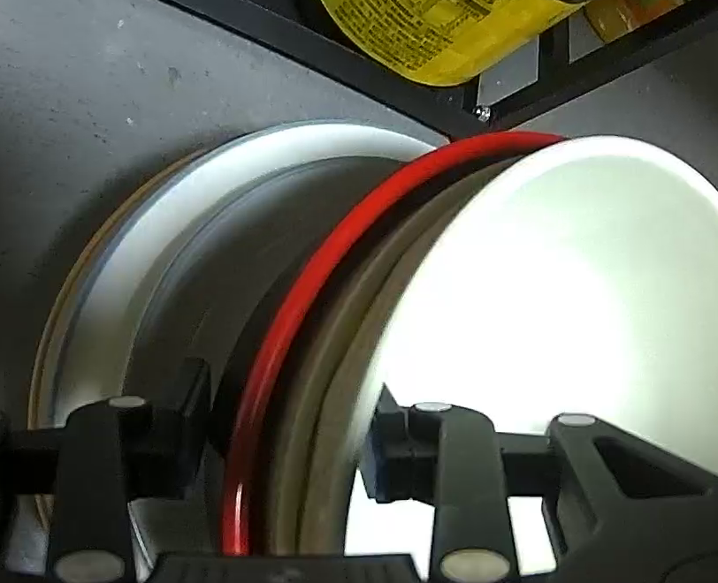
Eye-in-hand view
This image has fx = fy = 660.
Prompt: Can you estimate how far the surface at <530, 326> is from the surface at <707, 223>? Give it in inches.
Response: I'd say 2.6 in.

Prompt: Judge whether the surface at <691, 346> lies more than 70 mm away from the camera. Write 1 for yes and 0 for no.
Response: 1

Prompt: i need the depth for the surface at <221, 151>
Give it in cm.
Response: Its depth is about 18.9 cm.

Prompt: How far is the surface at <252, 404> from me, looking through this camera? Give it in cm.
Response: Depth: 11.5 cm.

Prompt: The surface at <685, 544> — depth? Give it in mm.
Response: It's 65 mm away.

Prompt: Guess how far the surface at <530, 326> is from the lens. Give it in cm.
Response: Estimated at 20.1 cm.

